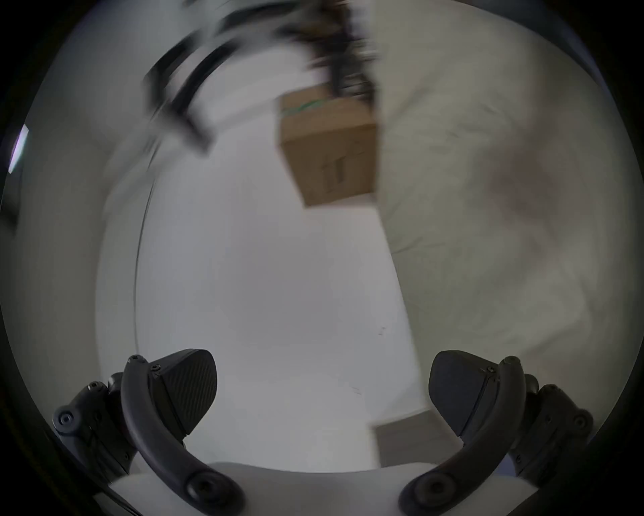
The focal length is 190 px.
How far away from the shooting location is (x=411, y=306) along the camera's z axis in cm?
95.2

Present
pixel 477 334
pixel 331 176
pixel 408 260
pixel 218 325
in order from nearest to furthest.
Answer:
pixel 477 334 < pixel 408 260 < pixel 331 176 < pixel 218 325

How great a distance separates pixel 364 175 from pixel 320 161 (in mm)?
335

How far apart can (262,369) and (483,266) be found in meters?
1.282

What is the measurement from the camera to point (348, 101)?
0.770 m

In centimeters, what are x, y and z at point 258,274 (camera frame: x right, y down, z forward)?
(-44.0, 11.2, 125.3)

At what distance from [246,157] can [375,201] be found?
4.403 ft

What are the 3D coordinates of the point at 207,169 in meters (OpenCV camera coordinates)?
(-1.217, -0.946, 1.645)

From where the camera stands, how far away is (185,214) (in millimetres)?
1532

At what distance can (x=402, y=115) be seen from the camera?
0.404m

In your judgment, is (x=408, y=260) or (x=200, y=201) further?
(x=200, y=201)

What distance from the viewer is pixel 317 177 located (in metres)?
1.026

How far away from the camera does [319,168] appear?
0.962 meters

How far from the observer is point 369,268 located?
1.137 m

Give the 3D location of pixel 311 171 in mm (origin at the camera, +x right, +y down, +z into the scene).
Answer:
(-60, -476, 967)

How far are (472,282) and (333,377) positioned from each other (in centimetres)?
95.8

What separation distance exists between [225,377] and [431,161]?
64.48 inches

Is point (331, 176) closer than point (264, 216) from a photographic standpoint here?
Yes

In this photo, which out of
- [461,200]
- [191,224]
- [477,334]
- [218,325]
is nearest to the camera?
[461,200]

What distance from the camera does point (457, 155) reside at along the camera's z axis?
284mm

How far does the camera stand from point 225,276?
1.291 m

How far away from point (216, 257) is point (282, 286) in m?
0.622

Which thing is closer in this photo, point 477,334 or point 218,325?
point 477,334
